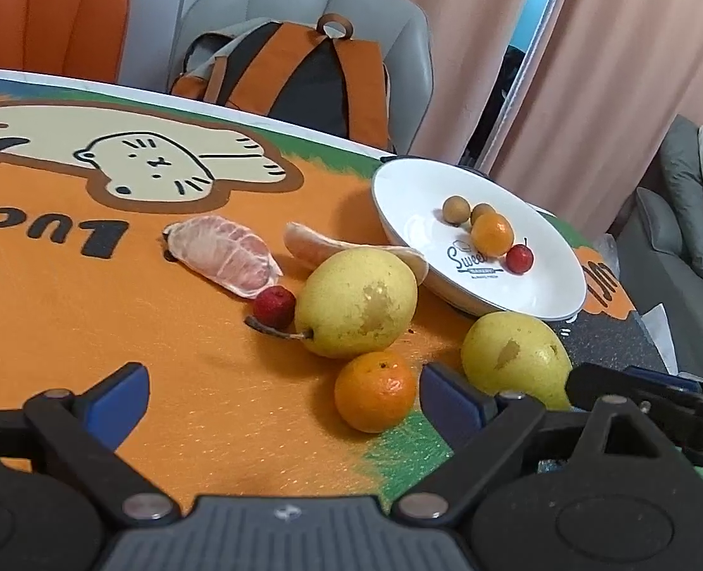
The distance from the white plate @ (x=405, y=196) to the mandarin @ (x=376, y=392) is 9 in.
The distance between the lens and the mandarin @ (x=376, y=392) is 9 in.
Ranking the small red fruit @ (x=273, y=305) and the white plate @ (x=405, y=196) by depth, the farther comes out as the white plate.
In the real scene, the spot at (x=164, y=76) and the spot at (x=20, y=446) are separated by 43 in, point to point.
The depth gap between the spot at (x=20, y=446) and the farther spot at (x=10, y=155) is 9 in.
